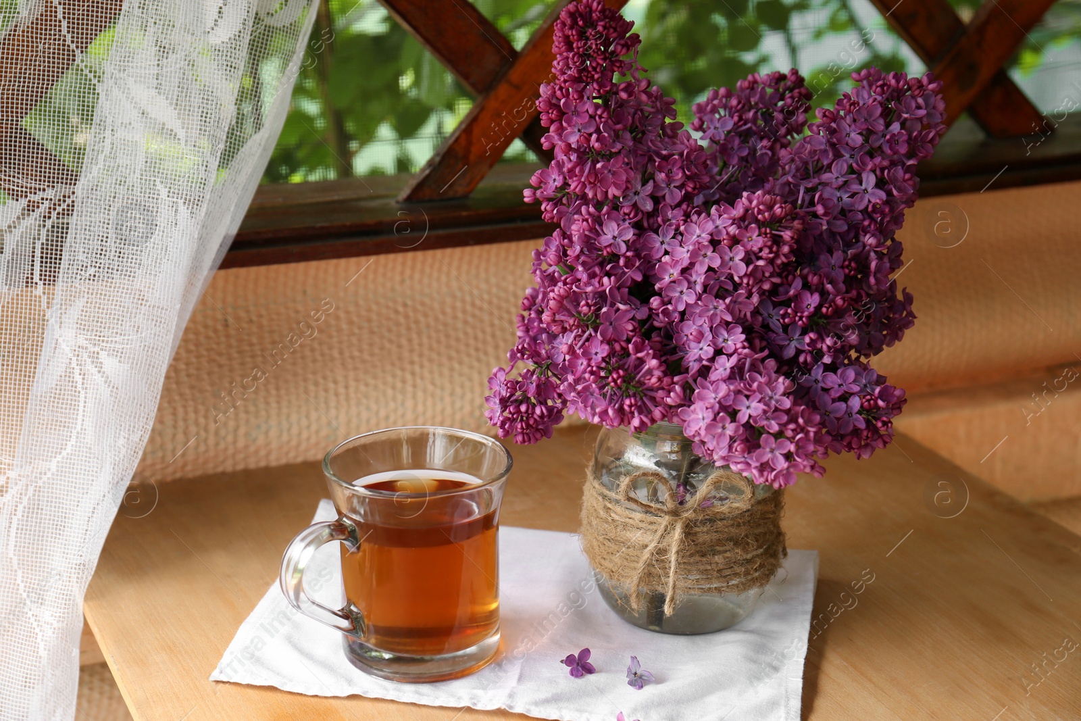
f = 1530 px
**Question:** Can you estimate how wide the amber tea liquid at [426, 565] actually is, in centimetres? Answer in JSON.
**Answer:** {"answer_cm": 6.9}

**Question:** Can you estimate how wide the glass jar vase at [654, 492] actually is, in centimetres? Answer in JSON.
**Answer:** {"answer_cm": 9.7}

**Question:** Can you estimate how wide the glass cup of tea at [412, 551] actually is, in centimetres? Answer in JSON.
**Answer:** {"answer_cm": 9.2}

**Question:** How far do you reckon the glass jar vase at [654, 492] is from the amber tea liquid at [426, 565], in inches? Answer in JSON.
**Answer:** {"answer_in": 4.3}

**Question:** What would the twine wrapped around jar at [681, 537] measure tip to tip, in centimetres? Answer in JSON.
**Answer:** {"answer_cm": 9.2}

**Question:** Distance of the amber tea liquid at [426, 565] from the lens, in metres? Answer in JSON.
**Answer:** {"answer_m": 0.667}

